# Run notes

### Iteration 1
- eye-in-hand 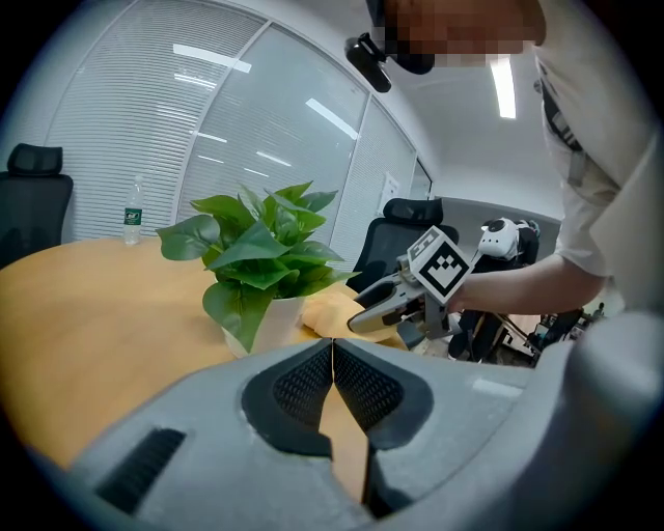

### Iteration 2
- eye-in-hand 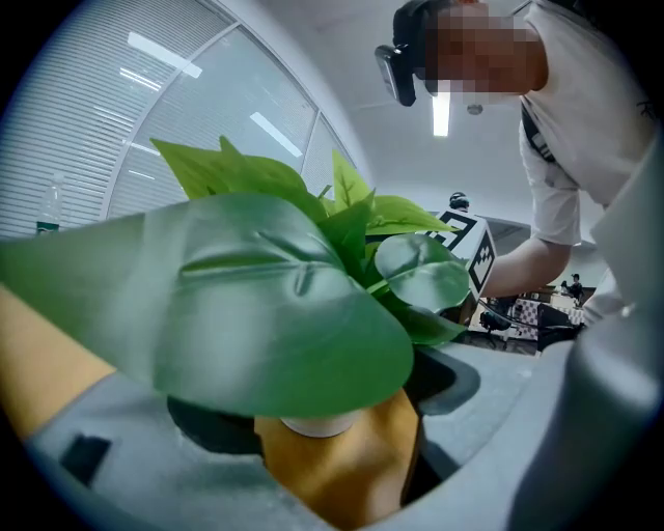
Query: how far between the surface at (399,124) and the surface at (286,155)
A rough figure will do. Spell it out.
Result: two hundred forty-nine centimetres
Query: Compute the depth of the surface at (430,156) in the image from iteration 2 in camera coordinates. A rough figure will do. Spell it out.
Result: two hundred thirty-five centimetres
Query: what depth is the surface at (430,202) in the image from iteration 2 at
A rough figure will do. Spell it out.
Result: two hundred sixty-eight centimetres
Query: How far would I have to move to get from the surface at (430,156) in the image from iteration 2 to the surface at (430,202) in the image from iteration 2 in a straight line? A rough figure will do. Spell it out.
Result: ninety centimetres
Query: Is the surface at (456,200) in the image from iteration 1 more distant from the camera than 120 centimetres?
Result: yes
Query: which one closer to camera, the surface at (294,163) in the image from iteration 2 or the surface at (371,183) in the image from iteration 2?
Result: the surface at (294,163) in the image from iteration 2
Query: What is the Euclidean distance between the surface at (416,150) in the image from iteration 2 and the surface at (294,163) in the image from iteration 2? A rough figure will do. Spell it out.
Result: two hundred sixty-eight centimetres
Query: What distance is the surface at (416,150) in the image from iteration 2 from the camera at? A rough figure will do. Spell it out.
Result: two hundred forty-three centimetres
